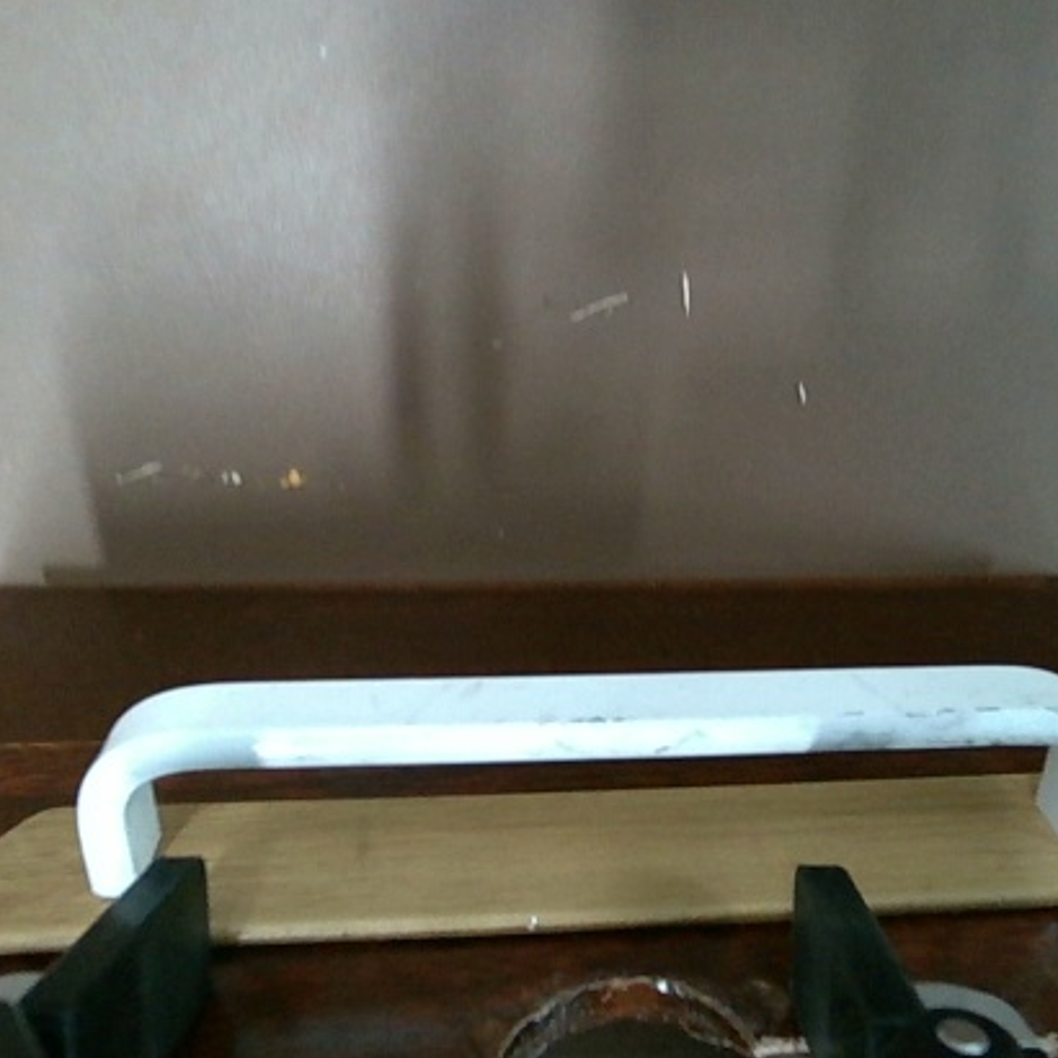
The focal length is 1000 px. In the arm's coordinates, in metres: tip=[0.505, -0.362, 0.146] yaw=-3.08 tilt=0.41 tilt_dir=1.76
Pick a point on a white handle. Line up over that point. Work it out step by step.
White handle: at (230, 726)
Spot straight below the gripper: (500, 889)
Error right in the image: about -0.039 m
Error up in the image: about 0.034 m
Image right, in the arm's axes = (cos(yaw), sin(yaw)) = (cos(-3.08), sin(-3.08)) = (-0.998, -0.062)
Image up, in the arm's axes = (-sin(yaw), cos(yaw)) = (0.062, -0.998)
Move = error right * image right + error up * image up = -0.039 * (-0.998, -0.062) + 0.034 * (0.062, -0.998) = (0.041, -0.032) m
Goal = tip + move = (0.505, -0.362) + (0.041, -0.032) = (0.546, -0.394) m
Distance to move = sqrt(0.041^2 + (-0.032)^2) = 0.052 m
Already lined up (within 0.02 m)? 0.052 >= 0.02, so no
